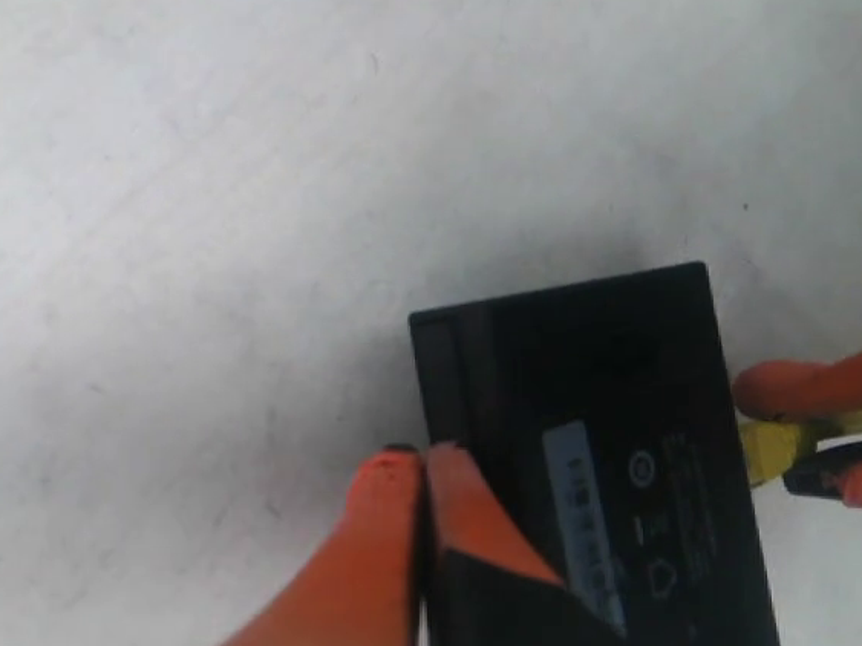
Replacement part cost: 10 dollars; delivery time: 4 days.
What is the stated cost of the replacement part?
The stated cost of the replacement part is 10 dollars.
How should I move — left/right, up/down — so the gripper aims at the box @ column 604, row 426? (in centimeters) Return JSON. Positive means left and up.
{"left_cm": -3.0, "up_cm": 0.7}
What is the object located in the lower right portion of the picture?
It is a flat, black rectangular block with printed symbols and a light label, which resembles a battery pack.
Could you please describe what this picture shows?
The picture shows a black rectangular object with printed markings and a label, resembling a battery pack, lying on a pale surface with orange gripper fingers in front of it.
What is the lateral distance, with direction, from the gripper tips to the point @ column 770, row 452? (in centimeters) Return JSON. Use signs: + is left.
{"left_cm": -7.3}
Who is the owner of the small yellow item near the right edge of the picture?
The owner of that item cannot be determined from the photograph.
